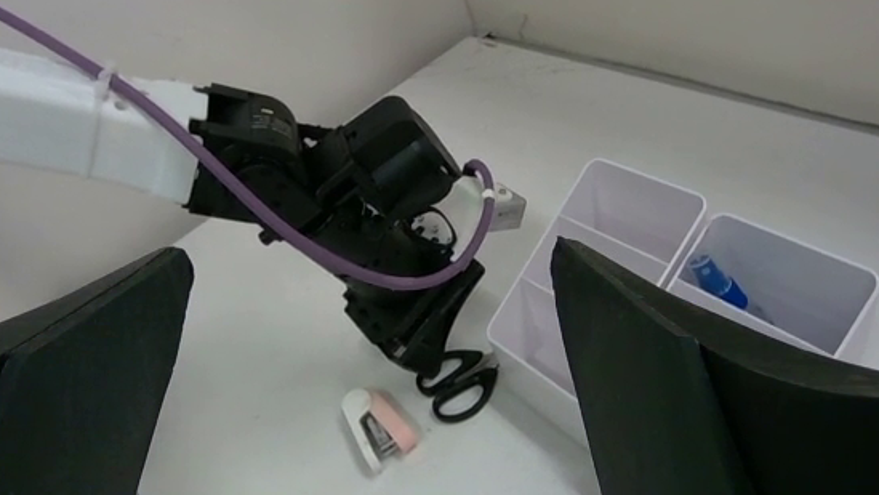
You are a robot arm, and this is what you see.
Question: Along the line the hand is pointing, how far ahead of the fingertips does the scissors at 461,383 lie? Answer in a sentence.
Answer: Depth-wise, along the approach, the scissors at 461,383 lies in front of the fingers by 4.7 inches.

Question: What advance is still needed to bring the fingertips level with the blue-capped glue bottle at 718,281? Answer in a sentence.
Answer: For the fingertips to be even with the blue-capped glue bottle at 718,281, the arm must advance 4.6 inches.

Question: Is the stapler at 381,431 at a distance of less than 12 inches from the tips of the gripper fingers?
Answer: no

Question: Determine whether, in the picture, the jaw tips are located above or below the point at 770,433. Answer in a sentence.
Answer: The jaw tips appear above the point at 770,433 in the picture.

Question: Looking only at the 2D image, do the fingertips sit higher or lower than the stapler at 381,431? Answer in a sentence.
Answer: The fingertips are higher in the 2D image.

